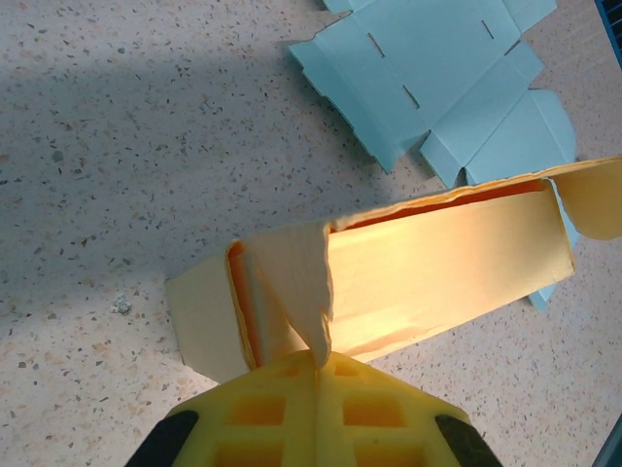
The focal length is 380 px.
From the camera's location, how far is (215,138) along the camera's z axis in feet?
0.66

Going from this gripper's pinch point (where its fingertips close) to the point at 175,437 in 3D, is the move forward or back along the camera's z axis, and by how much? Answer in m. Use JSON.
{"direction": "back", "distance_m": 0.036}

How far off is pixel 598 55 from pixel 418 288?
532mm

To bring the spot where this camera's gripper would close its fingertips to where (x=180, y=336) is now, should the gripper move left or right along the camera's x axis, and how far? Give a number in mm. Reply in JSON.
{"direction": "left", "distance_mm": 59}

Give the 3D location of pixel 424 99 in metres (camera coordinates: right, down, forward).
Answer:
(0.087, -0.102, 0.288)

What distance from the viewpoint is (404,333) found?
0.11 metres

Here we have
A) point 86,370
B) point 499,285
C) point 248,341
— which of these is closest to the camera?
point 248,341

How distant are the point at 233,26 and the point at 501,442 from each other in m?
0.33

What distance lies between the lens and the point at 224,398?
0.222 ft

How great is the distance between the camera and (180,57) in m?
0.20

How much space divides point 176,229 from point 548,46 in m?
0.44

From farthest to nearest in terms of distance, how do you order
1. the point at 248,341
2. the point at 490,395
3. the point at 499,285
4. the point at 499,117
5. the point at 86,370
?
the point at 499,117, the point at 490,395, the point at 86,370, the point at 499,285, the point at 248,341

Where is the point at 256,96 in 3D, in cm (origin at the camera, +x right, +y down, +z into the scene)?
(-3.2, -7.9, 21.8)

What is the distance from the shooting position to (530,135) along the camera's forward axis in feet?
1.15

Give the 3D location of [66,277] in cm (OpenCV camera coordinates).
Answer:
(-10.3, 1.9, 15.8)

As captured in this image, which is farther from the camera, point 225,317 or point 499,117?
point 499,117

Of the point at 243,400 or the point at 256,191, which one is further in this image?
the point at 256,191

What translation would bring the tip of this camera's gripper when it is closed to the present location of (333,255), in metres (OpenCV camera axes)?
(0.005, -0.028, 0.009)

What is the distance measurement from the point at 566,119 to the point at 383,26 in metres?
0.24

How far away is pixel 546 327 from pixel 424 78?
22.9 cm

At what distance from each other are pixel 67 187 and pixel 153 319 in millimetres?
69

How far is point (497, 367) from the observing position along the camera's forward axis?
27.7 cm

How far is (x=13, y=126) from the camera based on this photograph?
15.8 cm

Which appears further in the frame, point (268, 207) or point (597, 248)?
point (597, 248)

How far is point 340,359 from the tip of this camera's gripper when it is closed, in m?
0.01

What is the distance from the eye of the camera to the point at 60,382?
0.15 m

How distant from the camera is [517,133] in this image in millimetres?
339
